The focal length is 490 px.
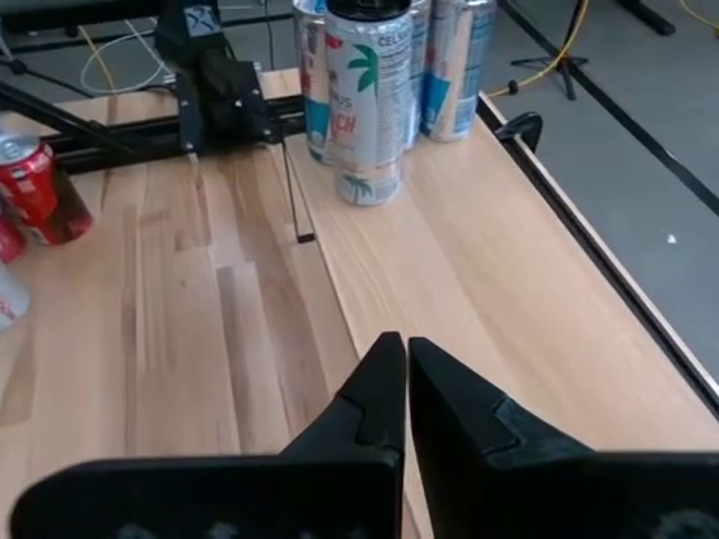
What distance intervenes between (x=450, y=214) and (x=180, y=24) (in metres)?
0.418

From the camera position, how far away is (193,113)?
0.699 m

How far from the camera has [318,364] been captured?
48.3 centimetres

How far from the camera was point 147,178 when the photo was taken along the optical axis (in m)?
0.657

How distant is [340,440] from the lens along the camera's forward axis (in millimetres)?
61

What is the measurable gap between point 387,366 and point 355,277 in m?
0.279

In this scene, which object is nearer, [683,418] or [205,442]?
[683,418]

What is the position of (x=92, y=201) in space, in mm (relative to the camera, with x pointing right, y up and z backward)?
(-345, 88, -630)

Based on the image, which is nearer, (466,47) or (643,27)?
(466,47)

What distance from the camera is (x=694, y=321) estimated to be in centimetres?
145.4

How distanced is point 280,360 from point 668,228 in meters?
1.703

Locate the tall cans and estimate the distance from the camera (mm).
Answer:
[369,90], 319 mm

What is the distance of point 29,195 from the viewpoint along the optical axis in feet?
1.683

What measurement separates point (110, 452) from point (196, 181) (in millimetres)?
357

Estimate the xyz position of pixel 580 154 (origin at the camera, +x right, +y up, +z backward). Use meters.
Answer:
(0.898, 0.466, -1.948)

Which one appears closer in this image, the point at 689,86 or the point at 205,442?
the point at 205,442

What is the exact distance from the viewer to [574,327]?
33.5 centimetres

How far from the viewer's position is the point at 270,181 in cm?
65.2
